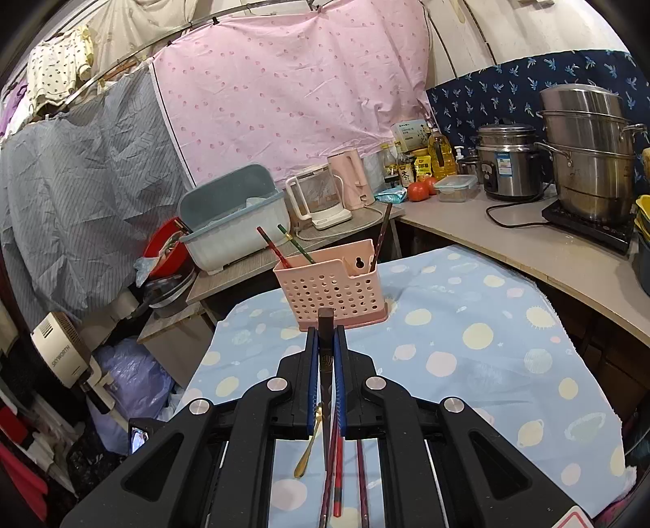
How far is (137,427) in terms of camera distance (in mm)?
175

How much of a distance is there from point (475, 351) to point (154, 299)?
3.317 ft

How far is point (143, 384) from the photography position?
2.608ft

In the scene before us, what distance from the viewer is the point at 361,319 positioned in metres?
0.476

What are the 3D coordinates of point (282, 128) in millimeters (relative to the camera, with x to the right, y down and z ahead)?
(-197, -636, 967)

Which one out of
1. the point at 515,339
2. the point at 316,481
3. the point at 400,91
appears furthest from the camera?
the point at 400,91

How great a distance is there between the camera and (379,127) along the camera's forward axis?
113.3 centimetres

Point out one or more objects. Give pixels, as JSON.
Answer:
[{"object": "cream-coloured fan", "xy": [61, 351]}]

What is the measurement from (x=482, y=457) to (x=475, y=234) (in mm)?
652

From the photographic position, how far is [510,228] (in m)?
0.535

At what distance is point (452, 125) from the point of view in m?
1.051

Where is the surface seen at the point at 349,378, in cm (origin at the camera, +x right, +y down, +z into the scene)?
(0.8, 3.4, 7.7)

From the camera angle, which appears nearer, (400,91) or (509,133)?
(509,133)

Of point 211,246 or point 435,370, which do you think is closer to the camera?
point 435,370

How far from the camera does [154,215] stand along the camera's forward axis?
37.86 inches

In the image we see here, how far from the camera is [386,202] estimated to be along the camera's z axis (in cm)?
103.6

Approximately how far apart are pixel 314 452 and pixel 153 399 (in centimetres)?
98.6

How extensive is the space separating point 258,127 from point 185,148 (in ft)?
1.096
